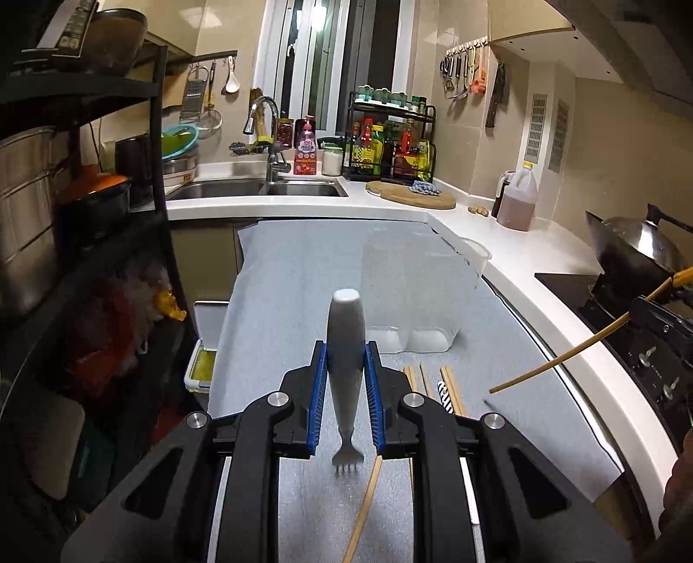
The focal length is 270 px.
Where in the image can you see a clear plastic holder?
(416,295)

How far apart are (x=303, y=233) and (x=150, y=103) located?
58.6cm

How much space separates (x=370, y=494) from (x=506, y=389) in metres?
0.229

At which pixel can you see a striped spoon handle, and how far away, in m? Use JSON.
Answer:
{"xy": [444, 390], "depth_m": 0.294}

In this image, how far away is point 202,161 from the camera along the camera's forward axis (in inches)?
42.39

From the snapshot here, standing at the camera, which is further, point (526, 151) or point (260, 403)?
point (526, 151)

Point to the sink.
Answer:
(256, 189)

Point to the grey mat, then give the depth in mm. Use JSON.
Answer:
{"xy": [295, 277], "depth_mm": 487}

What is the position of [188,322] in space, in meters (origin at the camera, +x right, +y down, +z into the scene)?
(-0.563, 0.146, 0.819)

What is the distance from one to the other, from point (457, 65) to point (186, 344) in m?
1.541

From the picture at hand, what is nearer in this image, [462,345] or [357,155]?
[462,345]

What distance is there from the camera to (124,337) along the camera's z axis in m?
0.503

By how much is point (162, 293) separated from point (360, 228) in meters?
0.680

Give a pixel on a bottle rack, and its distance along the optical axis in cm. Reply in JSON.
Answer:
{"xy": [390, 147], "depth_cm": 112.3}

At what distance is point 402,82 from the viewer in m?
1.092

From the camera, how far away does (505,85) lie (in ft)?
2.181

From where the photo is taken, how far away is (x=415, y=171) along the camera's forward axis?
1.129 m

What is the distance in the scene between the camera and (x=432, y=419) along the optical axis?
0.224 ft

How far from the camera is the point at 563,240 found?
2.535 ft

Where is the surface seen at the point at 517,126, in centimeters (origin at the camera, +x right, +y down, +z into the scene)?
(67.2, -61.2, 75.6)

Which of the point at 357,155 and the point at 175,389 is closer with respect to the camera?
the point at 175,389

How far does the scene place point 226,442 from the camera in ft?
0.205

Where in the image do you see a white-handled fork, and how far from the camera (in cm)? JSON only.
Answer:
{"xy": [344, 316], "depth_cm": 10.4}
